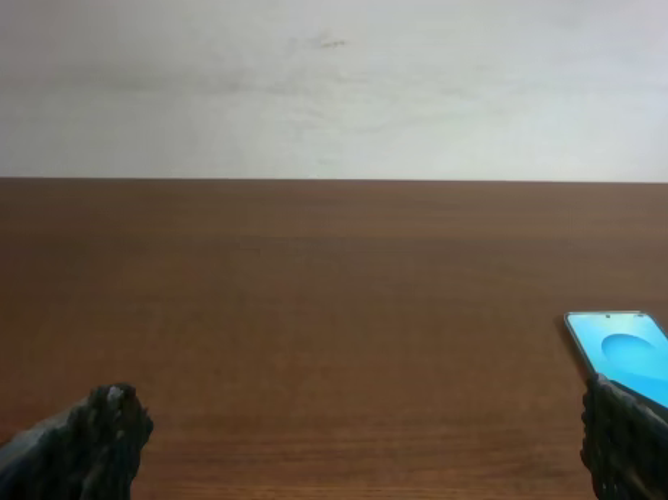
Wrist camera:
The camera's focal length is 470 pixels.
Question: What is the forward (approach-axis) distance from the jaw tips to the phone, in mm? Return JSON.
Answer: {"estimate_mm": 199}

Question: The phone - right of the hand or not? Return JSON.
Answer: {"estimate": true}

